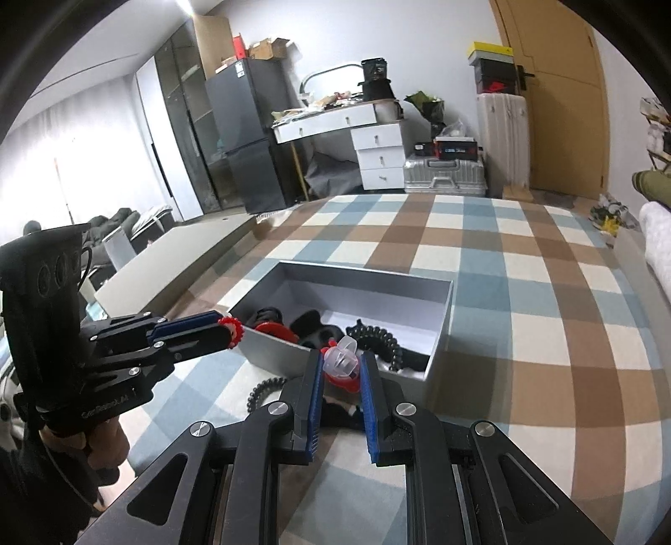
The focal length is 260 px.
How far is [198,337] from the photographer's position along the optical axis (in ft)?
0.465

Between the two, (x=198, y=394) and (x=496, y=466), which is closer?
(x=496, y=466)

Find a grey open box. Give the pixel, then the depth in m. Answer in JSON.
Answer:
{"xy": [440, 331], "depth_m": 0.157}

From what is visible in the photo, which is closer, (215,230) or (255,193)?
(215,230)

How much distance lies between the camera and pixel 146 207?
2497mm

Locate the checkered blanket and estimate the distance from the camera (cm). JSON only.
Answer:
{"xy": [545, 315], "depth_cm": 21.3}

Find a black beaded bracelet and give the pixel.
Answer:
(262, 388)

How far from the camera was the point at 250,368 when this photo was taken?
0.805 feet

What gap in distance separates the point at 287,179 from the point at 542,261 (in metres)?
2.079

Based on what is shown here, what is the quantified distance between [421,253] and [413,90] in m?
1.850

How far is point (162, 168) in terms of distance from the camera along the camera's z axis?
2361 millimetres

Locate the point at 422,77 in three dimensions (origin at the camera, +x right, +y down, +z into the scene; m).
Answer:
(0.583, -1.563, 1.343)

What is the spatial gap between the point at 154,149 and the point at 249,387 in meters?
3.492

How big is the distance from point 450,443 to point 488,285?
25.3cm

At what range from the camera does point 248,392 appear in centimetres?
22.2

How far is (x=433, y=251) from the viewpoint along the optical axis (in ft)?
1.145

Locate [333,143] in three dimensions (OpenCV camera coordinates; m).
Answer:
(-0.080, -1.309, 2.025)

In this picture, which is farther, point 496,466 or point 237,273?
point 237,273

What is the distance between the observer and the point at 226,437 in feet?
0.217

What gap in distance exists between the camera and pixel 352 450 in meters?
0.164
